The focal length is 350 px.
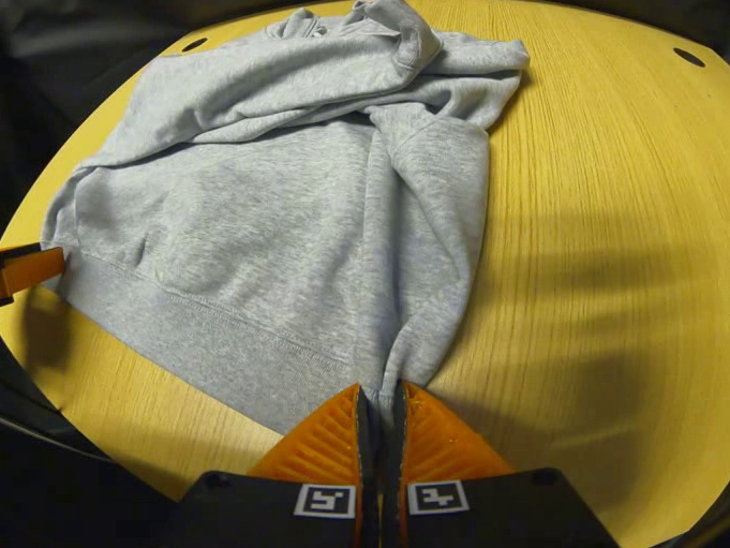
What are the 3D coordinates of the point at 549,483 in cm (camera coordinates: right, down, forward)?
(4.7, 6.4, 6.6)

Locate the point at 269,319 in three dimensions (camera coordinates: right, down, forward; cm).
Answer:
(-5.3, 2.9, 18.5)

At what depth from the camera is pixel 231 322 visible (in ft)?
0.617

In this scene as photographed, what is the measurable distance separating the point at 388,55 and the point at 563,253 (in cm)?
19.8

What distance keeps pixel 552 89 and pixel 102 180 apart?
43.6cm

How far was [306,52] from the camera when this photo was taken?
204 mm

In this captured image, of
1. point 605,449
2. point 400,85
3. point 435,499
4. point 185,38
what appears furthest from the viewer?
point 185,38

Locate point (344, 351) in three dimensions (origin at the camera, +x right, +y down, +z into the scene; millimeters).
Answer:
(-10, 45, 171)

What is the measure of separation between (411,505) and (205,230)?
8.12 inches

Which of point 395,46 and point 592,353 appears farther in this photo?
point 395,46

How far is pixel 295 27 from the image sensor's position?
330 mm

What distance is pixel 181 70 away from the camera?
0.728ft

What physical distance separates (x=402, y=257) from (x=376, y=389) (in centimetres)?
7.9

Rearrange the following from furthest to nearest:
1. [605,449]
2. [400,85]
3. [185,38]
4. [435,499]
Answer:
[185,38] → [400,85] → [605,449] → [435,499]

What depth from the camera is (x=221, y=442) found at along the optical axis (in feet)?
0.534

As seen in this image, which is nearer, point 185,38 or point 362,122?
point 362,122

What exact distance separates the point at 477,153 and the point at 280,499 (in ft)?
0.702

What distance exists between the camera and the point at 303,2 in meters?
0.417

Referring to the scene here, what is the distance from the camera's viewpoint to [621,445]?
122 mm

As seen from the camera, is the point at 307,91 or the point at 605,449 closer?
the point at 605,449

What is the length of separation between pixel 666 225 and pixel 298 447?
253 mm

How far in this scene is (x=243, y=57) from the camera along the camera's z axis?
0.674 ft

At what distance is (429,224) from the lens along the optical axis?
18.2 cm
